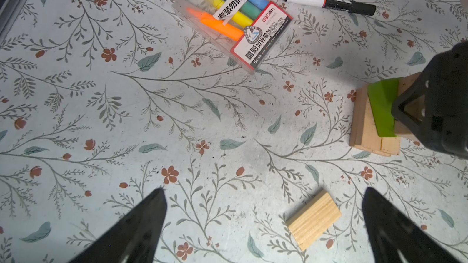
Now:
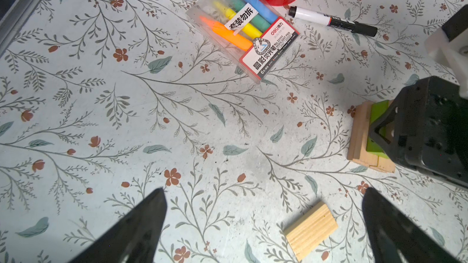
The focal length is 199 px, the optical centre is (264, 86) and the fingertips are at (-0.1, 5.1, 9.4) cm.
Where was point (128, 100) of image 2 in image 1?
[120, 101]
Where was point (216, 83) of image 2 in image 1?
[208, 76]
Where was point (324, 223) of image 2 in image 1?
[326, 212]
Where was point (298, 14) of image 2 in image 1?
out of view
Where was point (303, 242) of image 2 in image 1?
[306, 232]
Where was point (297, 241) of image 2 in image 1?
[300, 232]
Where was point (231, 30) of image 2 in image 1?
[220, 20]
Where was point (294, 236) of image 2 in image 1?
[297, 227]
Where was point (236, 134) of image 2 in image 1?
[232, 128]
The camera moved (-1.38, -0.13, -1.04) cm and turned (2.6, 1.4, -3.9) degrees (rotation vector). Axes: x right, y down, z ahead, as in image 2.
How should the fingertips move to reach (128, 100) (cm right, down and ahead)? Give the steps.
In image 1: (120, 101)
Lens distortion: small
Corrected for the turn = (120, 101) rotated by (-2.6, -1.4, 3.9) degrees = (111, 100)
Disparity in x = 111 − 128 = -17 px
Pixels from centre = 111 − 264 = -153 px
Depth = (focal length × move right − pixels from centre × move ahead) / disparity = (199 × (-1.38) − (-153) × (-1.04)) / (-17) = (-274.62 − 159.12) / (-17) = -433.74 / (-17) = 25.5 cm
Right of the camera = (x − centre x) × depth / focal length = (128 − 264) × 25.5 / 199 = -17.4 cm
Down from the camera = (y − centre y) × depth / focal length = (100 − 86) × 25.5 / 199 = 1.8 cm
From the fingertips = (right, down, depth) − fingertips = (-17.4, 1.8, 25.5) − (-0.1, 5.1, 9.4) = (-17.3, -3.3, 16.1) cm
Between the fingers? no
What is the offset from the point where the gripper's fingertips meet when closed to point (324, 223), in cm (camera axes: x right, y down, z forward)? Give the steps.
In image 1: (326, 212)
Lens distortion: small, but non-square pixels can throw off triangulation
Depth ≈ 23.8 cm
Right of the camera ≈ 7.2 cm
Down from the camera ≈ 15.4 cm
From the fingertips = (right, down, depth) − fingertips = (7.2, 15.4, 23.8) − (-0.1, 5.1, 9.4) = (7.3, 10.3, 14.4) cm
Between the fingers? no
